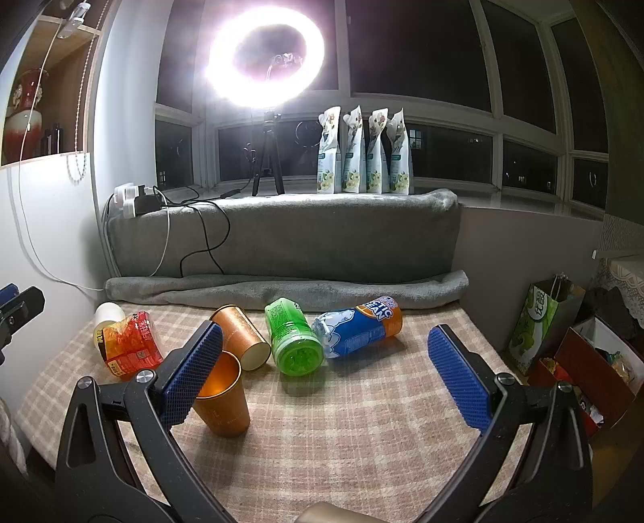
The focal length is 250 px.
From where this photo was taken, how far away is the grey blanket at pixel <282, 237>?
Roughly 456 millimetres
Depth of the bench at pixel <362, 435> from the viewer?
Roughly 208 millimetres
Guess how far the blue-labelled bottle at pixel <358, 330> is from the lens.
Roughly 316 millimetres
